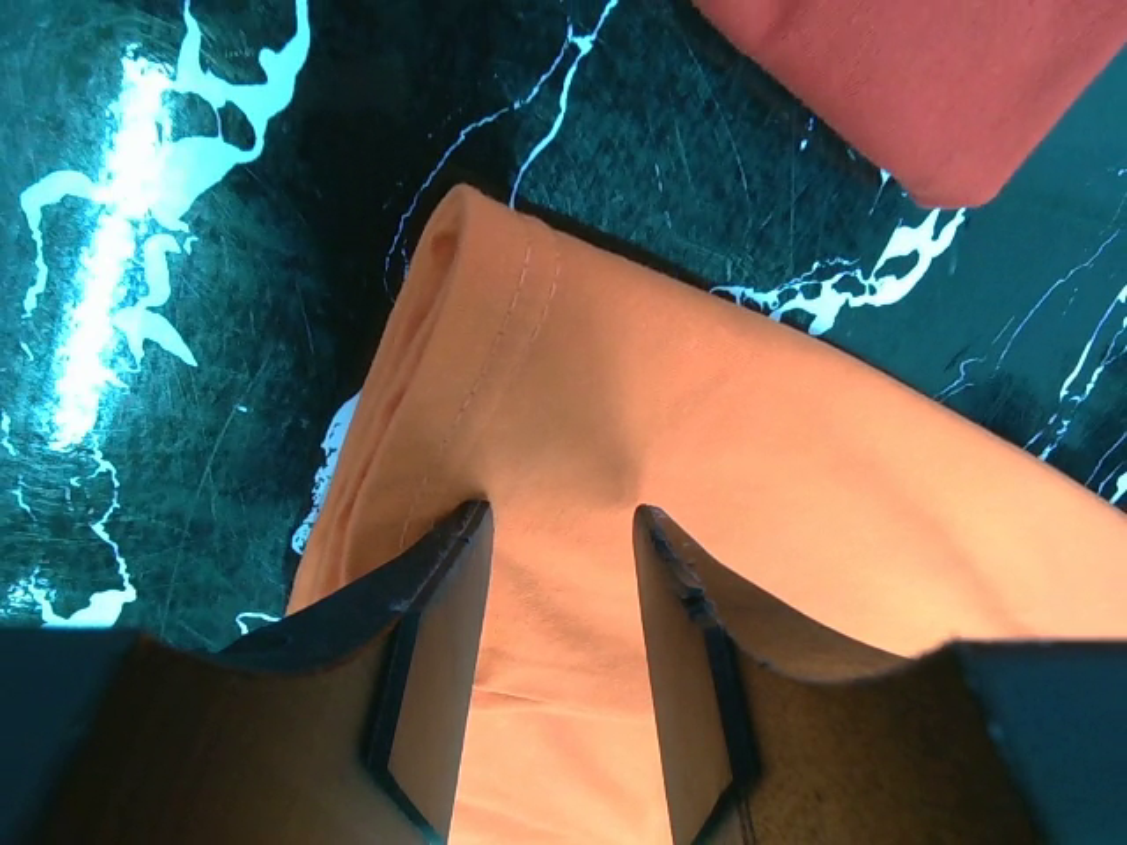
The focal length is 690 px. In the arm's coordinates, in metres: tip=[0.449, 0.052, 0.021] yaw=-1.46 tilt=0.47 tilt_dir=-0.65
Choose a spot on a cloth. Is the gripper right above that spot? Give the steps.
Cloth: at (557, 382)
Where the gripper would land: (551, 507)
Error right in the picture ≈ 0.000 m
Error up in the picture ≈ 0.031 m
Picture right, in the arm's axes = (cos(yaw), sin(yaw)) = (cos(-1.46), sin(-1.46)) = (0.111, -0.994)
Picture up, in the arm's axes = (-sin(yaw), cos(yaw)) = (0.994, 0.111)
Move = error right × picture right + error up × picture up = 0.000 × (0.111, -0.994) + 0.031 × (0.994, 0.111) = (0.031, 0.003) m
Goal = tip + move = (0.449, 0.052) + (0.031, 0.003) = (0.480, 0.055) m
Distance to move = √(0.031² + 0.003²) = 0.031 m
Lined up (within 0.02 m)? 0.031 ≥ 0.02, so no
